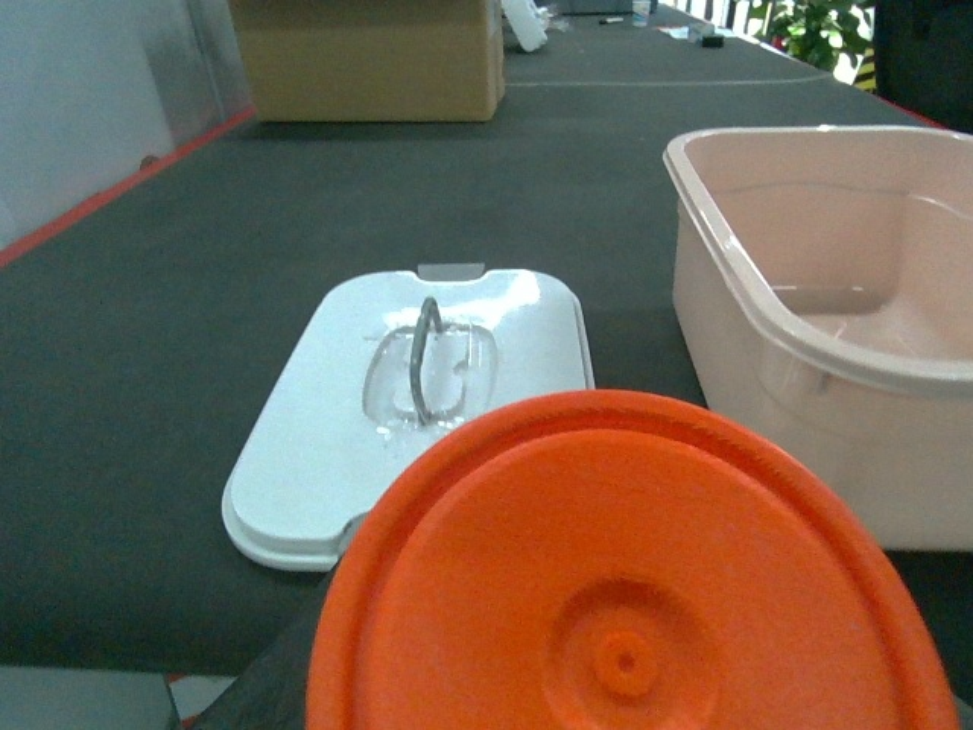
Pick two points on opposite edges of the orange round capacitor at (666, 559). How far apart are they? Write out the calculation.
Real span ≈ 6.5 cm
Endpoints: (341, 559), (888, 559)
Span in pixels = 888 - 341 = 547 px
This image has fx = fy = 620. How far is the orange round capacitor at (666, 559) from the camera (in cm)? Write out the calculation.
Depth = focal length × real span / span in pixels = 620 × 6.5 / 547 = 7.4 cm
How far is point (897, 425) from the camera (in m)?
0.255
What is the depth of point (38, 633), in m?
0.336
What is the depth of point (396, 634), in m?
0.074
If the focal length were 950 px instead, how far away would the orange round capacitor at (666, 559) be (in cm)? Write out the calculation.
Depth = focal length × real span / span in pixels = 950 × 6.5 / 547 = 11.3 cm
